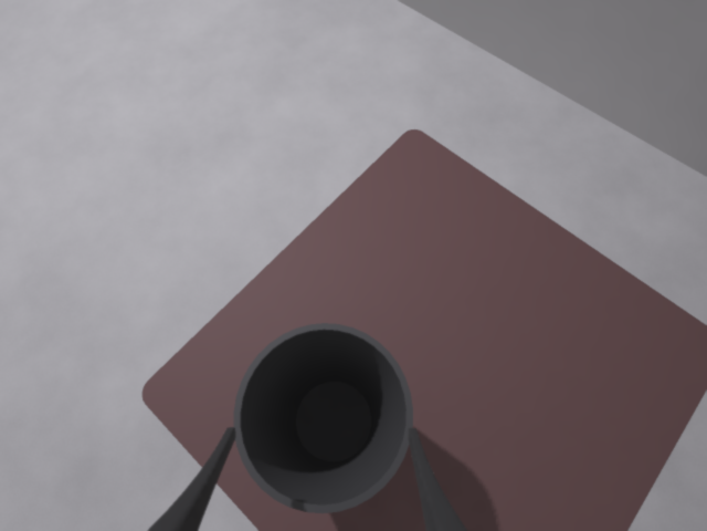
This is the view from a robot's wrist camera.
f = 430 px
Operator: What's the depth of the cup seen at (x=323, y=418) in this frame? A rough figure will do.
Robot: 280 millimeters
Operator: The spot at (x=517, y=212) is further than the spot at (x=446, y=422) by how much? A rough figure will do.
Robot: 58 millimeters
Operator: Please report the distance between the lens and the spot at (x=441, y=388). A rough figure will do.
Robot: 291 millimeters
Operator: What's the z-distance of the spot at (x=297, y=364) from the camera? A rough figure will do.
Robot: 234 millimeters
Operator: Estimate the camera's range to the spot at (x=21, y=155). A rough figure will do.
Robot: 363 millimeters
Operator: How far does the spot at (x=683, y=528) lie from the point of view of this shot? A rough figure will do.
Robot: 260 millimeters
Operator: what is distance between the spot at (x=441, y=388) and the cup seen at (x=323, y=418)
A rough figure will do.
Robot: 81 millimeters
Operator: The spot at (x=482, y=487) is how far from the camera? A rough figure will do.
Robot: 268 millimeters
